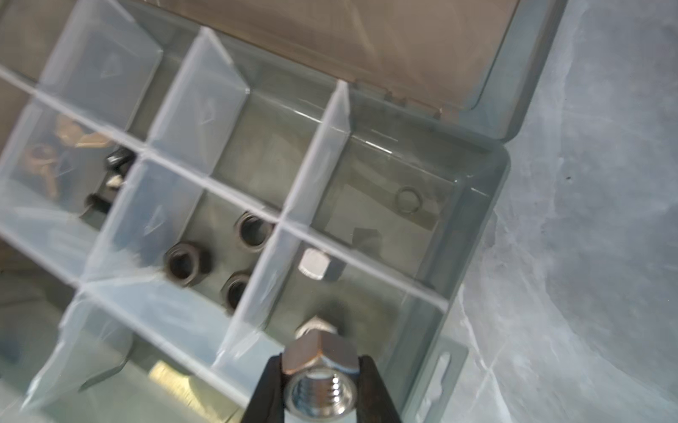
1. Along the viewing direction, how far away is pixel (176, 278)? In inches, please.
6.4in
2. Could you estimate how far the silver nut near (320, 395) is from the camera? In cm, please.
7.8cm
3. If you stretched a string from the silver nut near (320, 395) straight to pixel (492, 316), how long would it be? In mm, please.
121mm
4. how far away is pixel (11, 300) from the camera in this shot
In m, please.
0.169m
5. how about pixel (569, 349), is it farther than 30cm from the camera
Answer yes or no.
no
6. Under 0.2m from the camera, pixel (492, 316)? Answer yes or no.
yes
